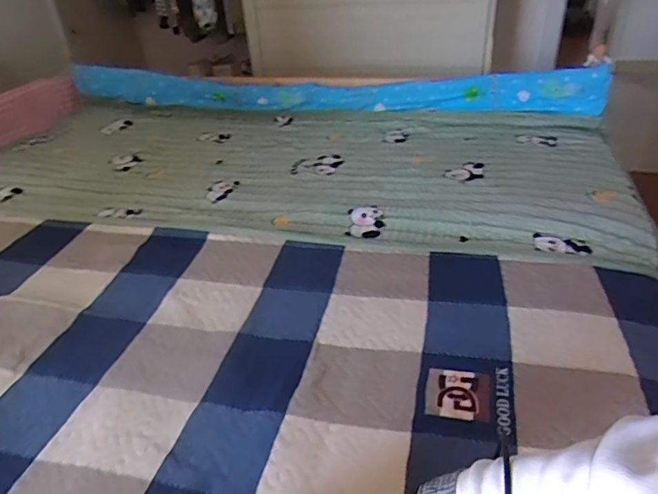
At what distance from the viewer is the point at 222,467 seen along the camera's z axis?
26.47 inches

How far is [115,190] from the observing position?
141.5cm

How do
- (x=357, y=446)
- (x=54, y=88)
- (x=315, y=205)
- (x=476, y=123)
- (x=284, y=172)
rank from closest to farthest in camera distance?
(x=357, y=446), (x=315, y=205), (x=284, y=172), (x=476, y=123), (x=54, y=88)

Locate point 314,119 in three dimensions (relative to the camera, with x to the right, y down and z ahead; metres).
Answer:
(-0.052, -0.445, 1.710)

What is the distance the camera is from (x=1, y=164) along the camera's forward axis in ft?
5.101

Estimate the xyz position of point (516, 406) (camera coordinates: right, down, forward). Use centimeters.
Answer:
(27.8, 23.6, 72.6)

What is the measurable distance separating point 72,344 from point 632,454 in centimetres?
89.0

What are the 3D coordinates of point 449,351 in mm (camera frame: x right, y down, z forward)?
(201, 174, 816)

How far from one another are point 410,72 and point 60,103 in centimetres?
158.9

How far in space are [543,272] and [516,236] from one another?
0.124 m

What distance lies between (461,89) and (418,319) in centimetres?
94.1

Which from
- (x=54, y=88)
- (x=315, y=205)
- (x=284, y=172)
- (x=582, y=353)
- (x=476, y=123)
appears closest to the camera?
(x=582, y=353)

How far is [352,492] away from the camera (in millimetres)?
626

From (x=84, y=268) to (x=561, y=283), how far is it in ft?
3.280

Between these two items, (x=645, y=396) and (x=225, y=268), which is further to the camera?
(x=225, y=268)

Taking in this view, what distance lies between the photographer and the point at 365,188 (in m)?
1.308

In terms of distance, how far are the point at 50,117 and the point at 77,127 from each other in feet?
0.409

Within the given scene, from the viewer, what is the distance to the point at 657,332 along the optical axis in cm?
84.1

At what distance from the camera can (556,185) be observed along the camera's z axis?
1215mm

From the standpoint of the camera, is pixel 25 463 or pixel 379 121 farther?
pixel 379 121

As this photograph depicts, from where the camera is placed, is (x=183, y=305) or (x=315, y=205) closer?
(x=183, y=305)

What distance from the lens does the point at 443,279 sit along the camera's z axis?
969 millimetres

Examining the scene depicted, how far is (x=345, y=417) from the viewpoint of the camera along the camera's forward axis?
28.47 inches
